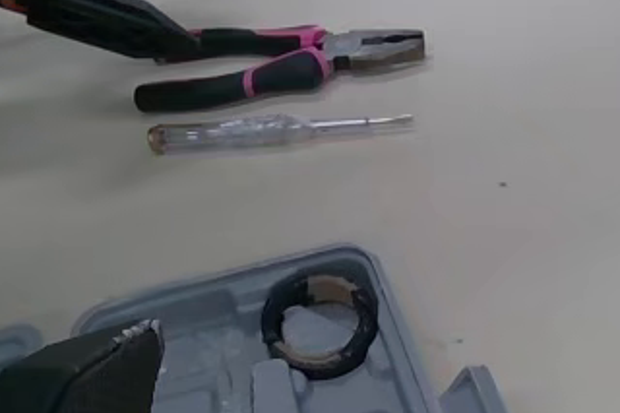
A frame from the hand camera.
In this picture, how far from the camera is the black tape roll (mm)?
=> Estimated at 307 mm.
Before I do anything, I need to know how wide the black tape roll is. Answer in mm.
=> 44 mm wide.
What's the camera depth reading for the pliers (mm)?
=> It's about 419 mm away.
